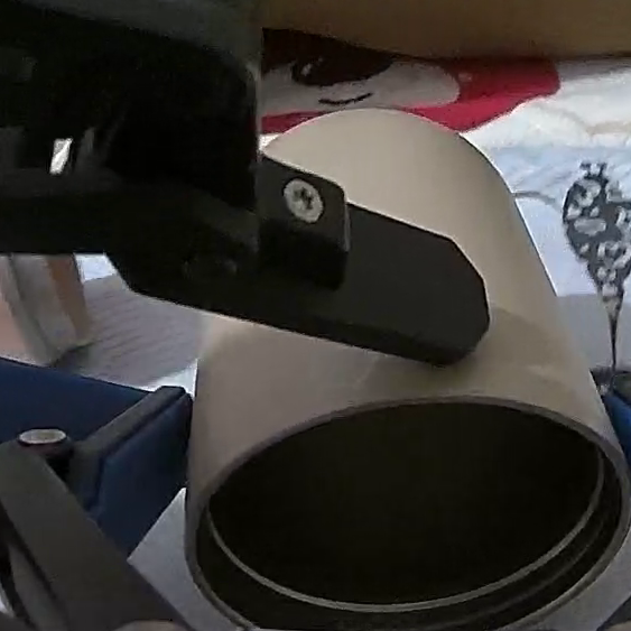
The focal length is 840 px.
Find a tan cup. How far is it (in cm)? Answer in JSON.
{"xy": [361, 490], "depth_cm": 13.6}
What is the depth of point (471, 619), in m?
0.125
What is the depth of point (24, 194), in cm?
6.6
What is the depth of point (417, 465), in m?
0.137
